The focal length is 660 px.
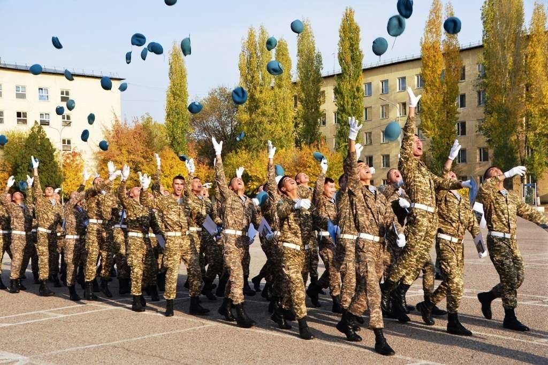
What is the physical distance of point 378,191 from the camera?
8.62 m

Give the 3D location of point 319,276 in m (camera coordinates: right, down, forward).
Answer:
(0.91, 1.86, 13.04)

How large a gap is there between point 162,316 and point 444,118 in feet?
139

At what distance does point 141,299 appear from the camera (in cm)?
1012

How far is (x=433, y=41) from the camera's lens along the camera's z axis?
48.4m

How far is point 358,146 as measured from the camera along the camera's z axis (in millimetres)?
8570

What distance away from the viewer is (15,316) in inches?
385

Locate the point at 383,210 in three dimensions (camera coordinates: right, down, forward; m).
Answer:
(1.32, 0.34, 7.91)

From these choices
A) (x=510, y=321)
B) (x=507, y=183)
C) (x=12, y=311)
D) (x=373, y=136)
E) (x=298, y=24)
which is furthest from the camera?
(x=373, y=136)

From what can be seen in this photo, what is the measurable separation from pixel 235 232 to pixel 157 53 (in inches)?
205

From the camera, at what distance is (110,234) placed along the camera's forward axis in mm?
12078

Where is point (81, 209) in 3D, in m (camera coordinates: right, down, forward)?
(-3.63, 0.50, 12.38)

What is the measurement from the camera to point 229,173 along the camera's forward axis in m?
50.4

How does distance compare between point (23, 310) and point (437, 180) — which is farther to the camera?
point (23, 310)

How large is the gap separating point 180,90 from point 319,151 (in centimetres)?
1718

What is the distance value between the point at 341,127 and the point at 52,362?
1775 inches

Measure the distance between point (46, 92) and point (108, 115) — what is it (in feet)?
21.8

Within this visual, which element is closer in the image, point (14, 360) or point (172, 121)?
point (14, 360)

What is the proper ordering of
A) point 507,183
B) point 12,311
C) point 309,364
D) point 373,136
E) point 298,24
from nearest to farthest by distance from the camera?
1. point 309,364
2. point 12,311
3. point 298,24
4. point 507,183
5. point 373,136

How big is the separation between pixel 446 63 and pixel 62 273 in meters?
39.5

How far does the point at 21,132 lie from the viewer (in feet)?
204

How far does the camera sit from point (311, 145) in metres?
50.0

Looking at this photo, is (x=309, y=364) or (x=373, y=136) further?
(x=373, y=136)
